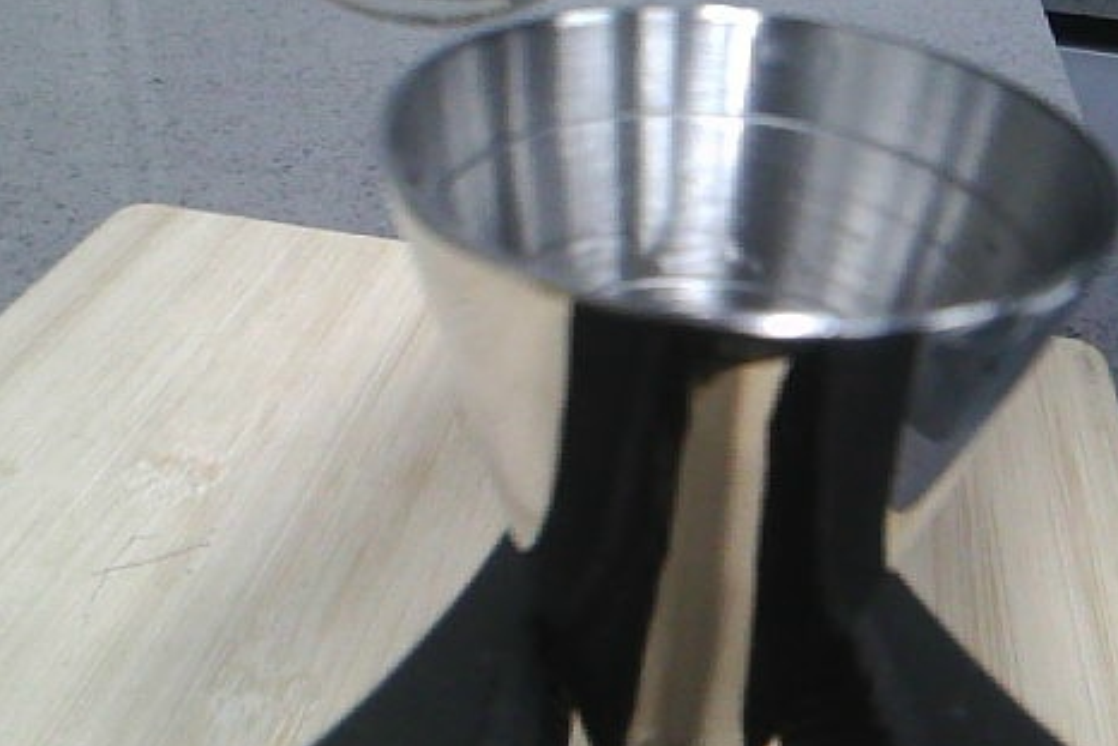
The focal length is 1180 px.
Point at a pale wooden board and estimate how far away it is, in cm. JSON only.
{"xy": [209, 500], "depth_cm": 24.8}
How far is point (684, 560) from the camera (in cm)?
7.2
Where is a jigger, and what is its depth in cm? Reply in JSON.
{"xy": [747, 255], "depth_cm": 9.9}
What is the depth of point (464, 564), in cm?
23.9
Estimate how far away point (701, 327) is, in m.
0.058
